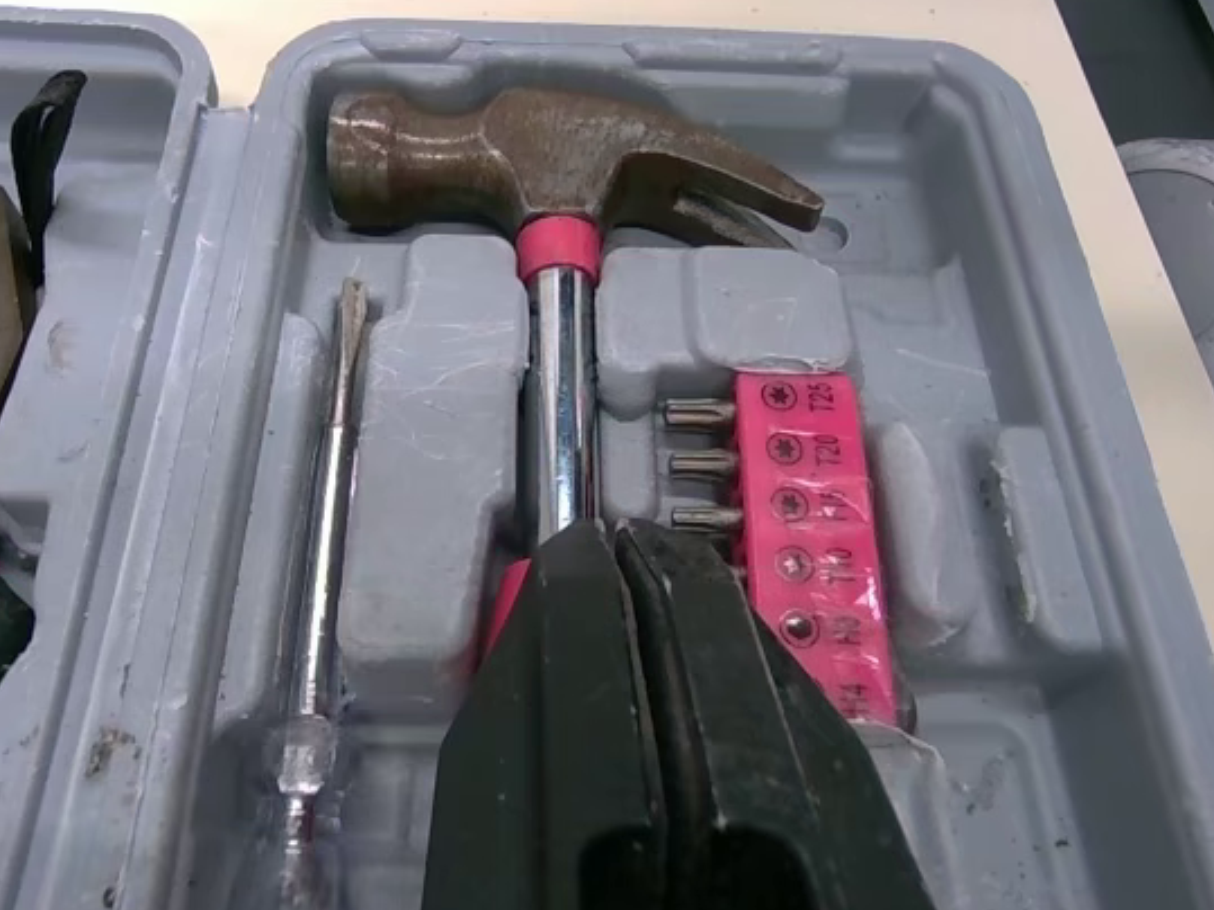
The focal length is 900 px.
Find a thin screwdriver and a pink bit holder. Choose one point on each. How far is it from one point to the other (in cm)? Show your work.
Thin screwdriver: at (329, 503), depth ≈ 11.0 cm
Pink bit holder: at (802, 548), depth ≈ 10.7 cm
Difference in the image plane ≈ 5.8 cm
Depth difference = 11.0 - 10.7 = 0.3 cm
Straight-line distance = √(difference in the image plane² + depth difference²) = √(5.8² + 0.3²) = 5.8 cm
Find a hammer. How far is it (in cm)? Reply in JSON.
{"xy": [555, 176], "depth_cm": 13.0}
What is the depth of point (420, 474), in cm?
11.1
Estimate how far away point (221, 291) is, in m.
0.118
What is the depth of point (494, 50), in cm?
13.8
